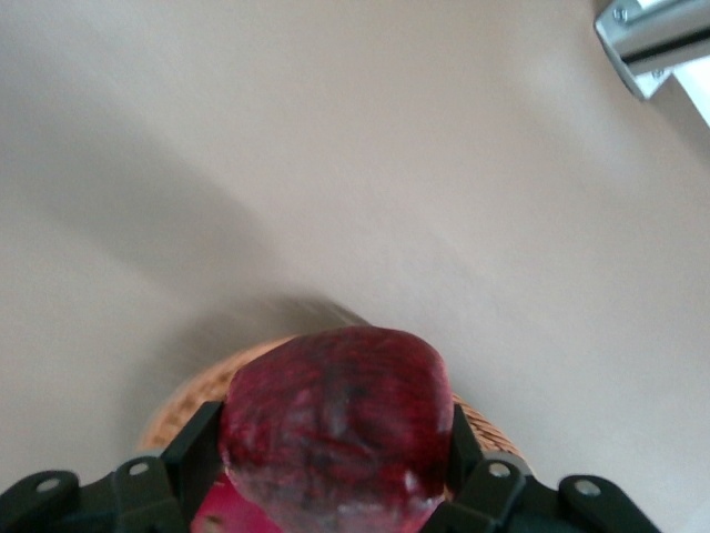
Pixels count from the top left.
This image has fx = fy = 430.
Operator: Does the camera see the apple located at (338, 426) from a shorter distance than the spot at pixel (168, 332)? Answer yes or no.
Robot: Yes
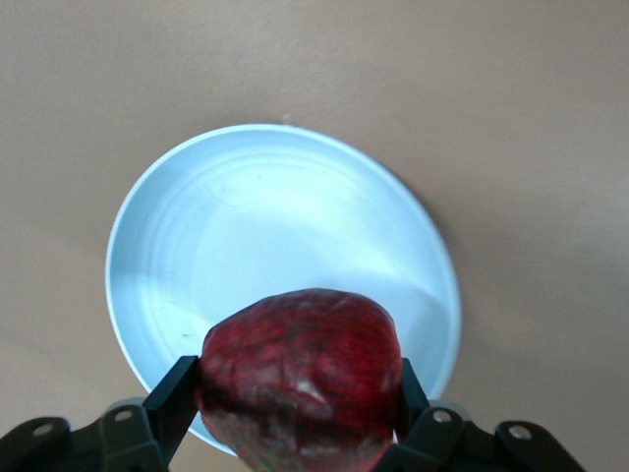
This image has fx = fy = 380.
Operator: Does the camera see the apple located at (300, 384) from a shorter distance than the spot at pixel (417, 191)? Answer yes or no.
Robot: Yes
